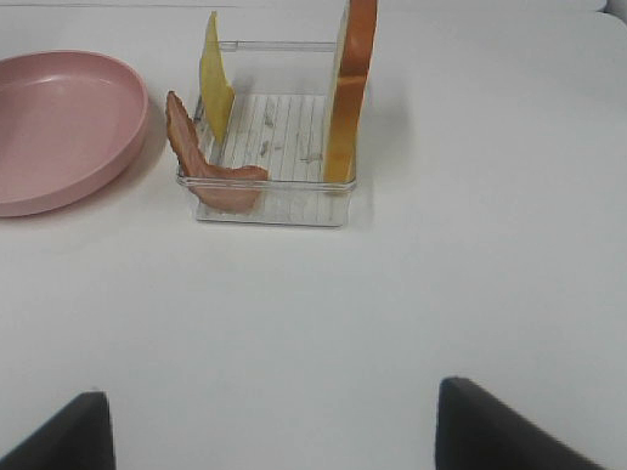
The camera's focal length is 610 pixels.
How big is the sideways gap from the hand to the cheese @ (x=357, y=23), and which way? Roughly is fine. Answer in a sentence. The sideways correction needed to align the end effector with the cheese @ (x=357, y=23) is 3 in to the right.
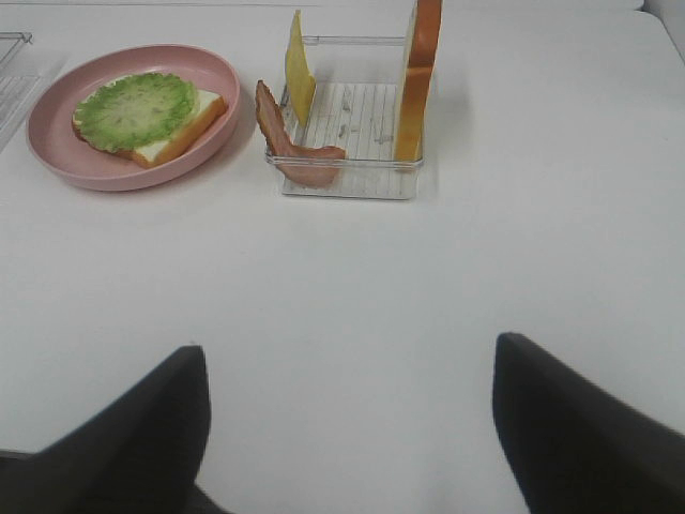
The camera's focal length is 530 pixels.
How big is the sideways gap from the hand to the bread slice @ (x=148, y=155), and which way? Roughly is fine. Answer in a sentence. The sideways correction needed to align the end effector with the bread slice @ (x=148, y=155) is 7 in to the left.
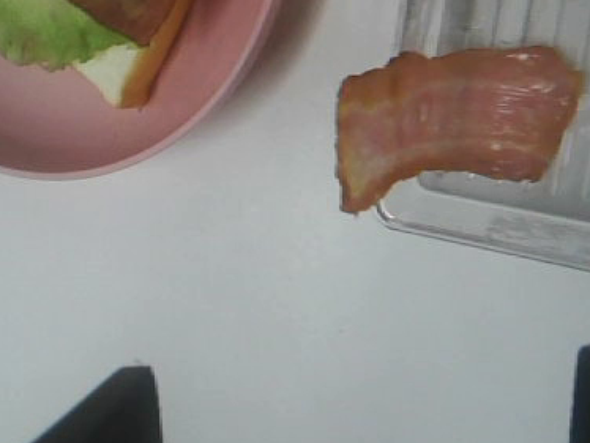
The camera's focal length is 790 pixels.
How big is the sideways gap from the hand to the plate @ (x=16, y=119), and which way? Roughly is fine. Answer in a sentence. The sideways correction needed to align the end effector with the plate @ (x=16, y=119) is 5 in to the left.
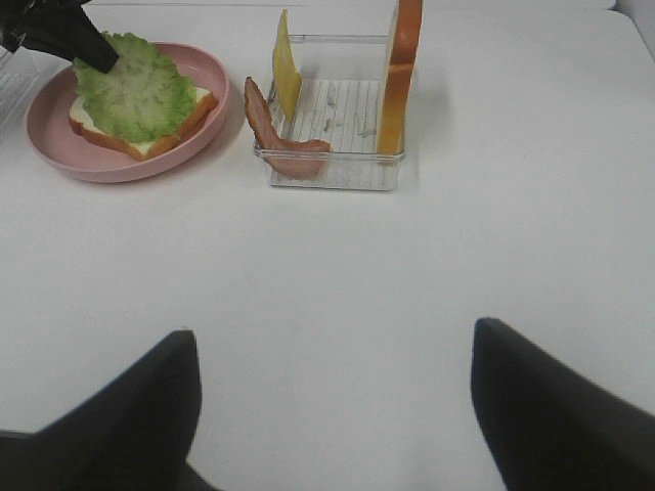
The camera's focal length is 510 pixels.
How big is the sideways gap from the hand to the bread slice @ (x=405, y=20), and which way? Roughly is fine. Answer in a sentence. The sideways correction needed to align the end effector with the bread slice @ (x=405, y=20) is 3 in to the right.
